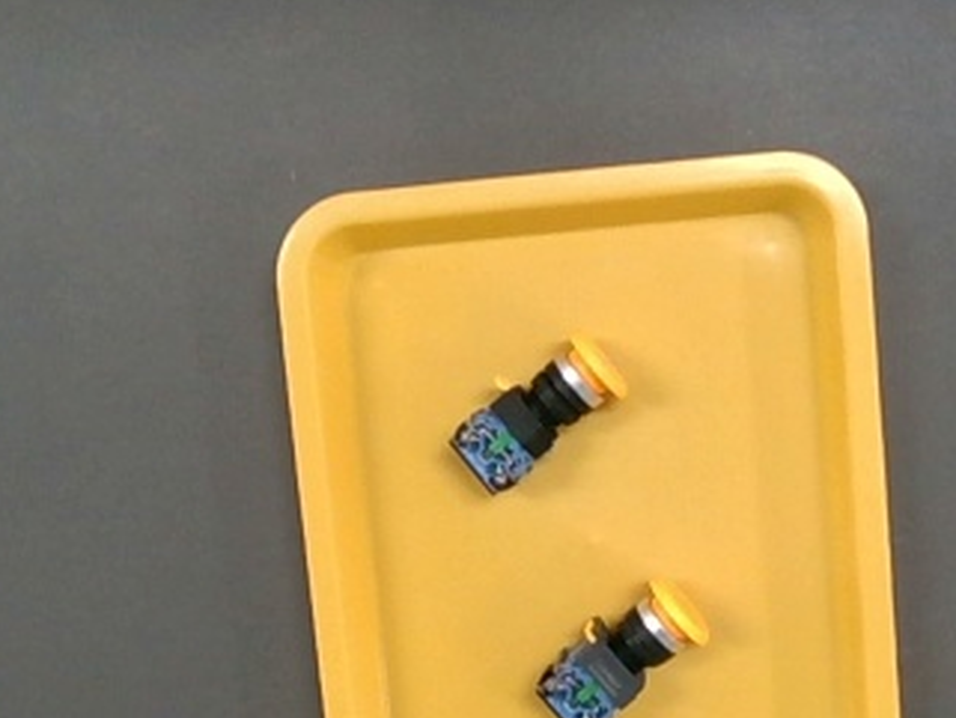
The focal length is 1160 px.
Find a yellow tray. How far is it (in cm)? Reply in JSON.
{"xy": [716, 269], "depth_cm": 53.8}
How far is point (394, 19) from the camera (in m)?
0.537
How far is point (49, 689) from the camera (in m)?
0.577
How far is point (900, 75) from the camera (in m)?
0.527
